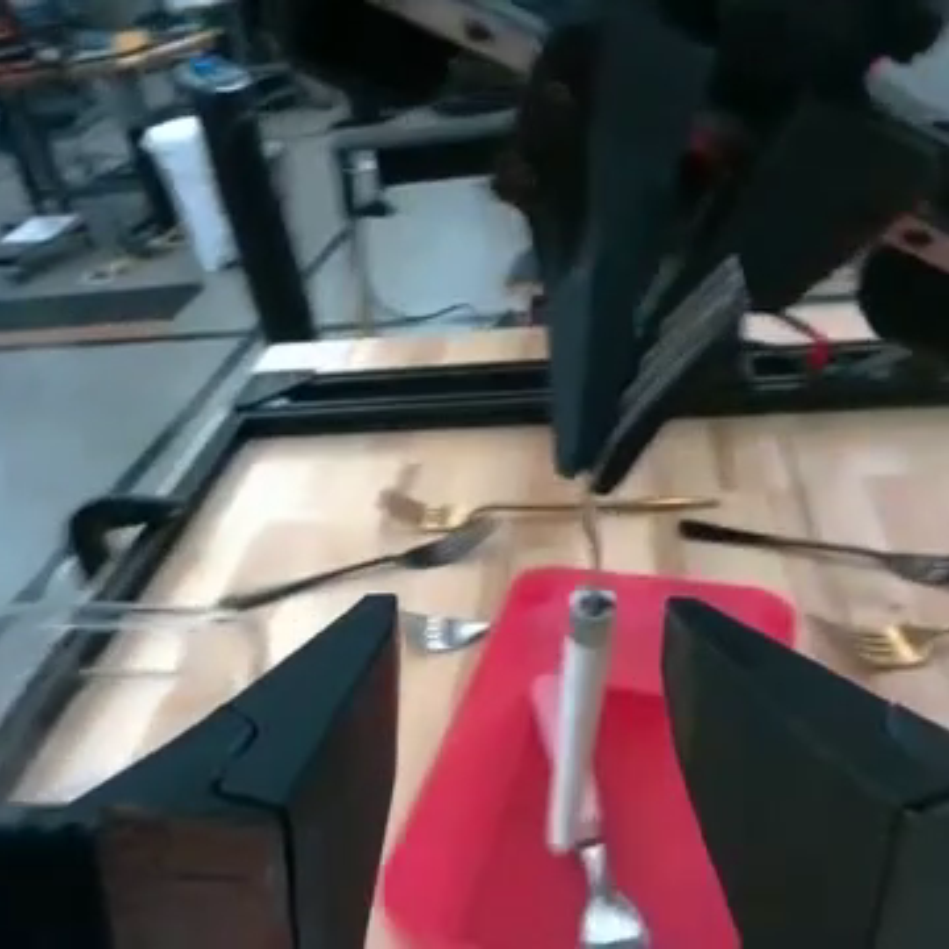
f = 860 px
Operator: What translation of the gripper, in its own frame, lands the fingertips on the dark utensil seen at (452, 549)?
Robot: left by 0.014 metres, down by 0.166 metres, forward by 0.391 metres
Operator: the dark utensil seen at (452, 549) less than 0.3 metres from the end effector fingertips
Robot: no
